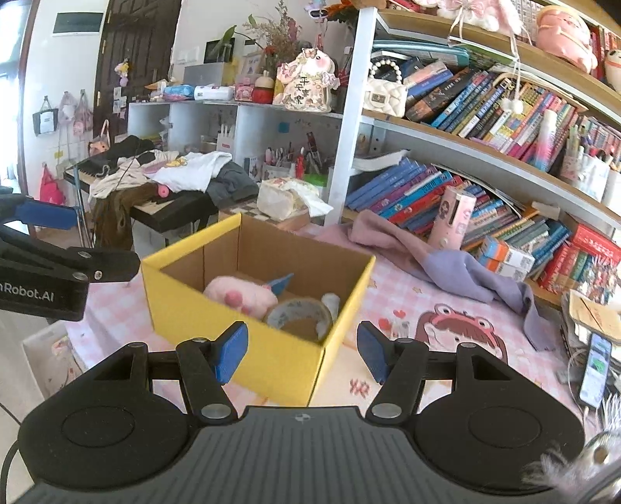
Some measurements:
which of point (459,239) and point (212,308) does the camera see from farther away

Point (459,239)

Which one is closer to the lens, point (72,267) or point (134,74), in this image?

Point (72,267)

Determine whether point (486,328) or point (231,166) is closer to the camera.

Point (486,328)

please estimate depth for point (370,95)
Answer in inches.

~24.3 inches

